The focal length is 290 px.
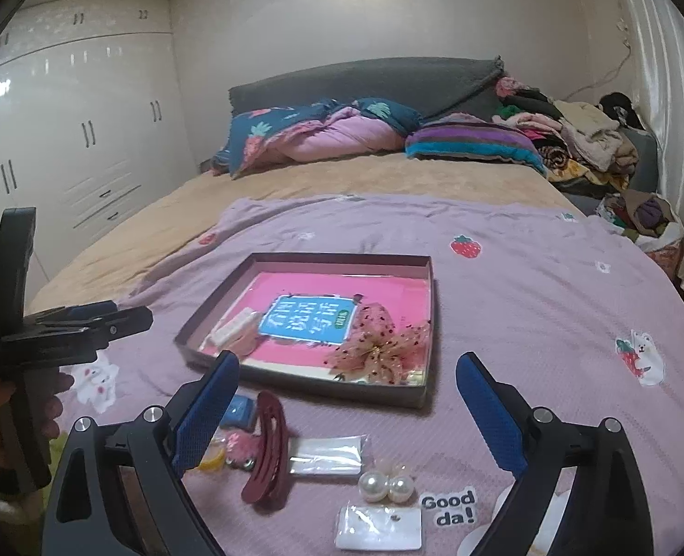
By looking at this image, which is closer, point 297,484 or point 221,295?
point 297,484

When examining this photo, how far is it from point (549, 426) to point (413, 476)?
18.1 cm

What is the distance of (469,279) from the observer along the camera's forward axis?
1.310ft

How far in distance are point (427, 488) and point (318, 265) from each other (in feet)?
1.180

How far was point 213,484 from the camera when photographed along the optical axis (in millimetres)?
193

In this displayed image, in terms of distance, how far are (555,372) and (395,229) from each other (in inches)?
15.90

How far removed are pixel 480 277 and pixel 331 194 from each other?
1.828 ft

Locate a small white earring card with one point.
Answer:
(380, 527)

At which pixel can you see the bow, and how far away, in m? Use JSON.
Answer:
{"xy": [377, 349], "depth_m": 0.293}

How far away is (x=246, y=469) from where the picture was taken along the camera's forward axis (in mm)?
210

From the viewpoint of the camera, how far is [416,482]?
0.611 feet

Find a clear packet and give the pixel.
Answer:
(327, 453)

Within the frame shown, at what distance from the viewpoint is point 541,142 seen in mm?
1137

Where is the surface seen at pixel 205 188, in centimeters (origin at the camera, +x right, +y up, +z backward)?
(-69.2, 45.0, -127.7)

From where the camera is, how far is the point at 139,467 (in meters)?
0.047

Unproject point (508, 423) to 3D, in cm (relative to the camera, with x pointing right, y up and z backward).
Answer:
(5.2, -4.5, -6.9)

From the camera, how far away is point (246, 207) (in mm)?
746

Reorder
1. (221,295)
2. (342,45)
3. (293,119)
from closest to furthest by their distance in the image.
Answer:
(221,295) < (293,119) < (342,45)

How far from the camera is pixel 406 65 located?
5.235 feet

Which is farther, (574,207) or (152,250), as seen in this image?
(152,250)
